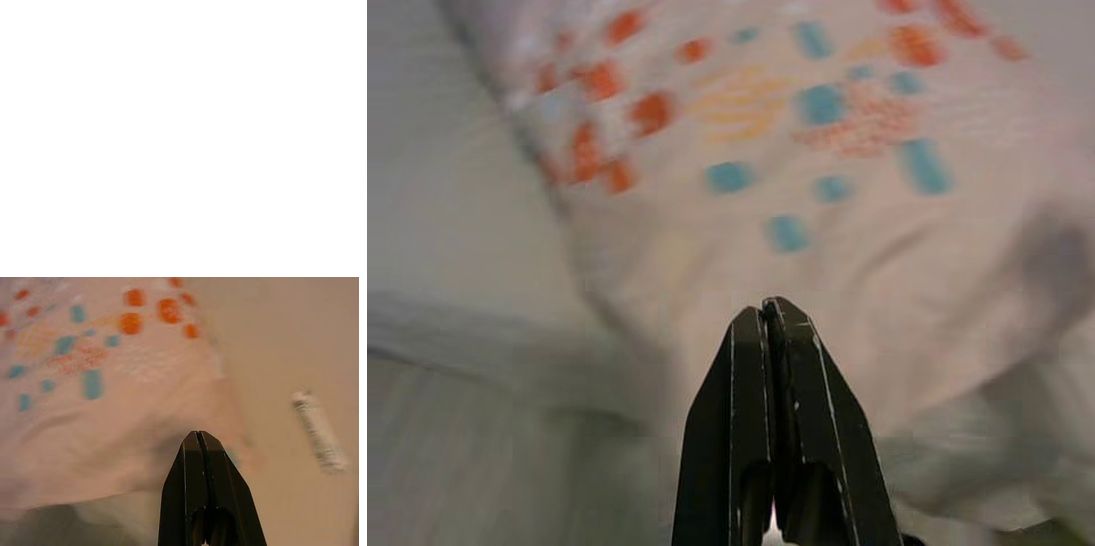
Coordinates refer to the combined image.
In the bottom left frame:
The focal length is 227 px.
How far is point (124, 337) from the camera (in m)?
0.283
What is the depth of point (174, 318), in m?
0.304
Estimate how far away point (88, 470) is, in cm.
25.8
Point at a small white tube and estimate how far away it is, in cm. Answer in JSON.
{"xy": [320, 430], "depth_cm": 38.6}
